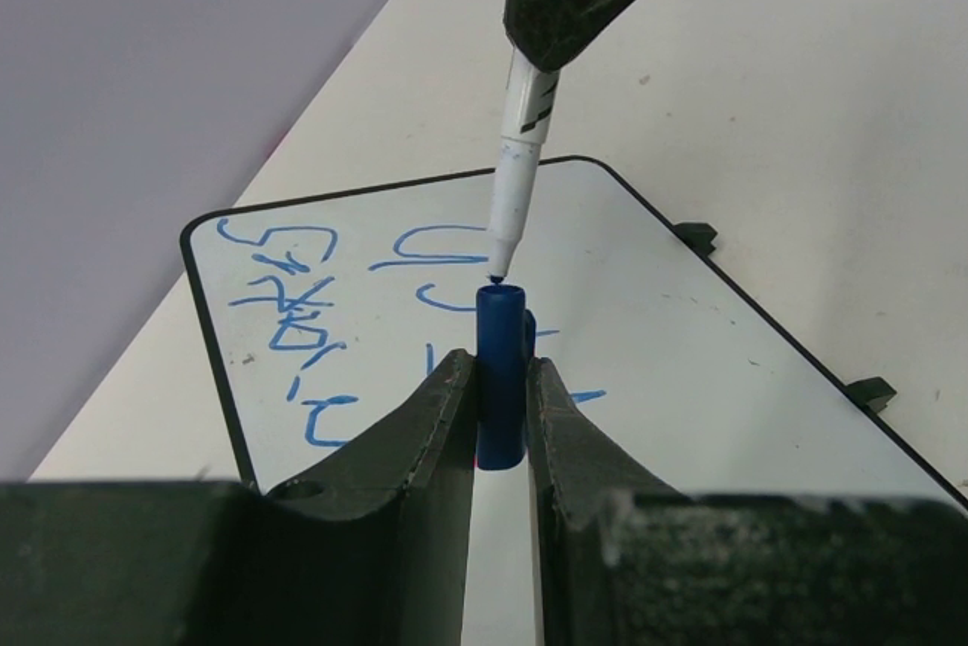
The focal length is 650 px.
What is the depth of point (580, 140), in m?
0.559
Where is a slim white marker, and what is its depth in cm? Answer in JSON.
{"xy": [533, 84], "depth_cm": 12.2}
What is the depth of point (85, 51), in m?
0.534
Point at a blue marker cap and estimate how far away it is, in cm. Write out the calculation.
Pixel: (506, 322)
Edge pixels: (505, 285), (505, 468)
Span in pixels = 468 - 285 = 183 px
Real span ≈ 4.3 cm
Distance = focal length * real span / span in pixels = 650 * 4.3 / 183 = 15.3 cm
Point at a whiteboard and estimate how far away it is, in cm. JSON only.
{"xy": [335, 277], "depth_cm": 35.7}
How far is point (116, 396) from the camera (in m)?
0.580
